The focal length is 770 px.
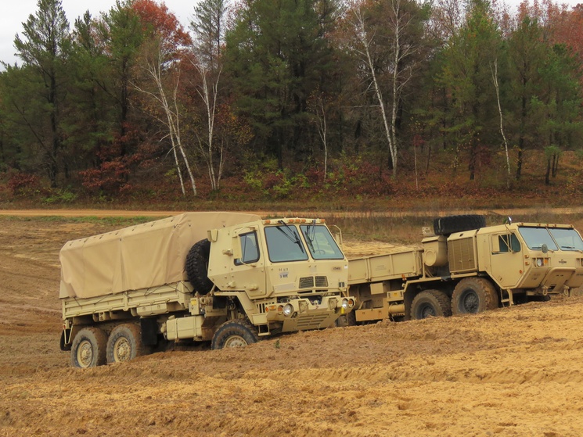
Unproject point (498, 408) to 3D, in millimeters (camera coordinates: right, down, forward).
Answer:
(2176, 1994, 8093)

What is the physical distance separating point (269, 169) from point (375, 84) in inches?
344

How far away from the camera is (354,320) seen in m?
21.5

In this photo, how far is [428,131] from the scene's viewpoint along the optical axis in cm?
5088

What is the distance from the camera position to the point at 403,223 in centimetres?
3616

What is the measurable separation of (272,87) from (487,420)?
40.1 meters

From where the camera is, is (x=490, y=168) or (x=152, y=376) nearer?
(x=152, y=376)

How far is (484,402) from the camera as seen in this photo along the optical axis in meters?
8.35

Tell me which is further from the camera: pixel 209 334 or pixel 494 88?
pixel 494 88

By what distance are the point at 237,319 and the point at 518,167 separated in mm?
33593

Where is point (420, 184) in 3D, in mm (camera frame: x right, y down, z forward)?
(7821, -2086, 46417)

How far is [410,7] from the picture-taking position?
47.2 metres

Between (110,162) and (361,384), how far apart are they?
134ft

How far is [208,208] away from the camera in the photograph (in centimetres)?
4383

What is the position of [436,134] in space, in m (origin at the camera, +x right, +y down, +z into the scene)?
(9.53, -5.56, 50.31)

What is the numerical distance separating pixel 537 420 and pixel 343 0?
4824 cm

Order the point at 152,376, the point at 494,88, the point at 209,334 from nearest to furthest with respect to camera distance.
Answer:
the point at 152,376
the point at 209,334
the point at 494,88

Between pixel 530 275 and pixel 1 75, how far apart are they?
150ft

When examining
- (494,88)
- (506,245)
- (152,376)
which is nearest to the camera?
(152,376)

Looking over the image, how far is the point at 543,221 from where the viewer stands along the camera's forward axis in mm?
34800

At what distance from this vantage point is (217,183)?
4797cm

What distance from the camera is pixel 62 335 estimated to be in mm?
19268

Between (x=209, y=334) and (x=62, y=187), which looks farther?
(x=62, y=187)
